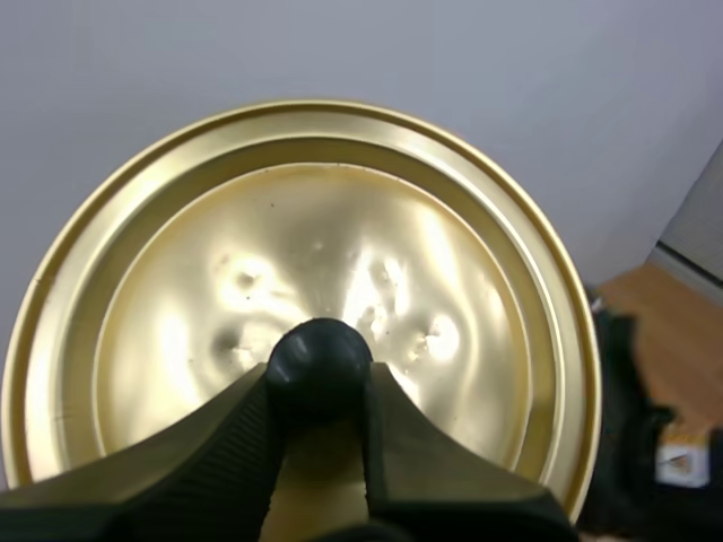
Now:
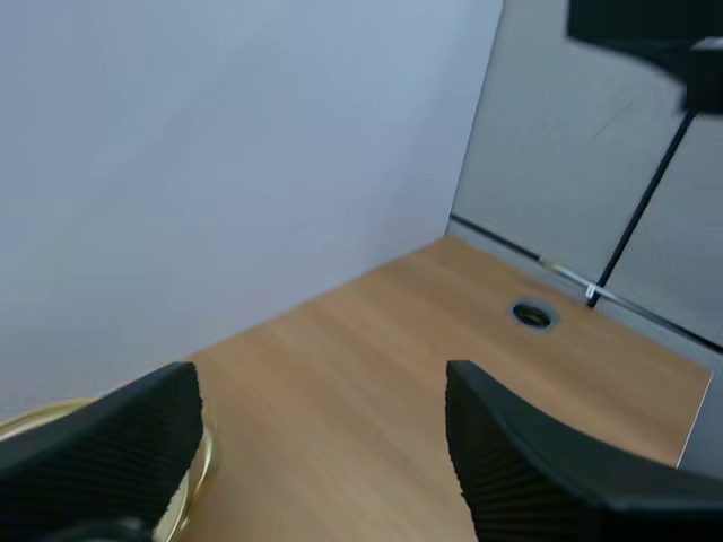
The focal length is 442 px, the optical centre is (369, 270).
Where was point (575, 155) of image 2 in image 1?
out of view
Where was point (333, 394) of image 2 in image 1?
hidden
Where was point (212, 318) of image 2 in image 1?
hidden
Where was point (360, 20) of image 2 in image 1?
[630, 56]
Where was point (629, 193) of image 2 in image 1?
out of view
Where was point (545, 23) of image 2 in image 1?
out of view
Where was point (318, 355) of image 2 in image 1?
hidden
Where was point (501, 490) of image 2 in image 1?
on the gripper
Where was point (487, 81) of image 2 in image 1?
out of view
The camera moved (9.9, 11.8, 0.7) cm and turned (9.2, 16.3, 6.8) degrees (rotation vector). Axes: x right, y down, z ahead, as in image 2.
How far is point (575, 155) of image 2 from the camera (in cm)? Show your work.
Match in image 1: out of view, so can't triangulate
Estimated depth ≈ 60.9 cm
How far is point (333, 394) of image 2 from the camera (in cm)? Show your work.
Match in image 1: hidden, so can't triangulate
Estimated depth ≈ 49.4 cm
